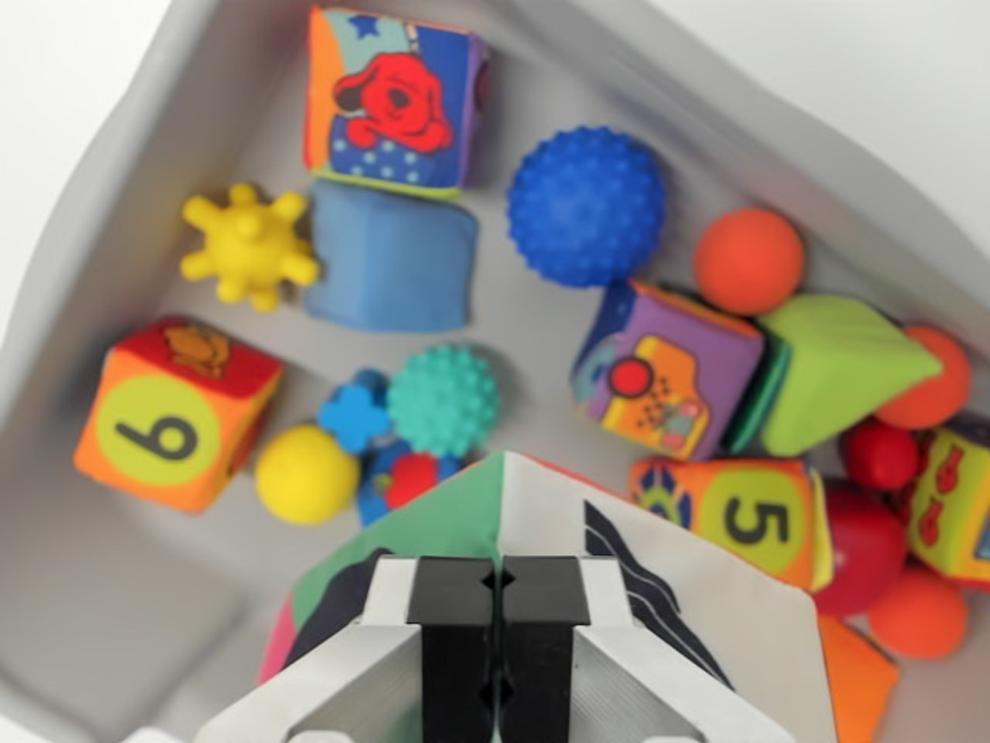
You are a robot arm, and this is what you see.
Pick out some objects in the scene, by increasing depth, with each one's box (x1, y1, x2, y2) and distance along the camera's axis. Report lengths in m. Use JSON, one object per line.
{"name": "colorful fabric block", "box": [305, 8, 486, 198], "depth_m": 0.385}
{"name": "blue spiky ball", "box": [509, 127, 665, 288], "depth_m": 0.391}
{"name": "lime green block", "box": [758, 294, 942, 457], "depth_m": 0.414}
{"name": "colorful fabric block", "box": [572, 282, 764, 460], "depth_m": 0.415}
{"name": "orange ball", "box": [695, 209, 804, 316], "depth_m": 0.426}
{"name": "yellow knobby toy", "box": [179, 184, 319, 313], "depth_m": 0.427}
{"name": "colorful fabric block", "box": [630, 457, 834, 590], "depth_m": 0.435}
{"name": "blue fabric block", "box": [305, 180, 478, 333], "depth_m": 0.438}
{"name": "orange ball", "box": [876, 327, 971, 430], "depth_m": 0.449}
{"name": "teal spiky ball", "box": [387, 345, 500, 457], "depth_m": 0.451}
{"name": "yellow ball", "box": [255, 424, 360, 525], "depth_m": 0.463}
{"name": "red ball", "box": [814, 488, 906, 616], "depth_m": 0.468}
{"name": "colorful fabric block", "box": [899, 413, 990, 590], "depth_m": 0.468}
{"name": "blue knobby toy", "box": [316, 370, 391, 455], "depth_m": 0.470}
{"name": "red ball", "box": [840, 419, 919, 491], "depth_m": 0.474}
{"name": "orange ball", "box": [866, 565, 968, 659], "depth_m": 0.499}
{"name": "gray plastic bin", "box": [0, 0, 990, 743], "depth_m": 0.501}

